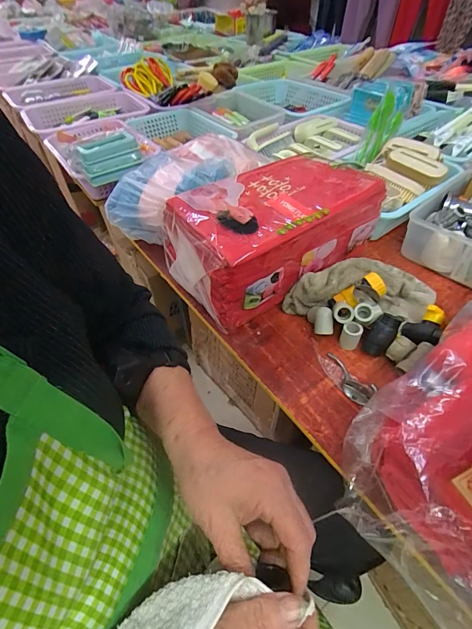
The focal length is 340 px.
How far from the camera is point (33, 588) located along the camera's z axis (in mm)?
169

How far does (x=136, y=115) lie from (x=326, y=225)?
87.2 cm

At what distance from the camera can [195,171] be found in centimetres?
60.7

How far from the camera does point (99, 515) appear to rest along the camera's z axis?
0.212m

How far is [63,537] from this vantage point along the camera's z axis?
0.193 metres

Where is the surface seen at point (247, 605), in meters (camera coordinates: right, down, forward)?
(0.007, 0.182, 0.211)

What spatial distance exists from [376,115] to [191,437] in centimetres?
85.8

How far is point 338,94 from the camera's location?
3.475 ft

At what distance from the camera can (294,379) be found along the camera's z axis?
0.470 m

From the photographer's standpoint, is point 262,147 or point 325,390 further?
point 262,147

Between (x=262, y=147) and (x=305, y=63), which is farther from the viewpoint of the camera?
(x=305, y=63)

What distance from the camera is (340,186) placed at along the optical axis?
54.1cm

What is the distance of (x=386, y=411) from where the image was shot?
1.100 ft

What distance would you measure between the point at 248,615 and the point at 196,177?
586mm

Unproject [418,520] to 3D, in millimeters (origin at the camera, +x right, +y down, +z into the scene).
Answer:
(146, 165, 271)

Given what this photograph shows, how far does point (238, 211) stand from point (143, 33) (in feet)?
6.390

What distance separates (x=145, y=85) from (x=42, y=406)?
1.345 m

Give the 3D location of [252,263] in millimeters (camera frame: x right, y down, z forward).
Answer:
(21, -66, 443)

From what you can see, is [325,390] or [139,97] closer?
[325,390]

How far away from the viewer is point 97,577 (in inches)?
9.20

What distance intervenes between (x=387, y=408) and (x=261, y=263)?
0.750ft

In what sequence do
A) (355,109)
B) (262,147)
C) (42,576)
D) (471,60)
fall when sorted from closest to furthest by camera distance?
(42,576), (262,147), (355,109), (471,60)

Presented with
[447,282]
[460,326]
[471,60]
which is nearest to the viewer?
[460,326]
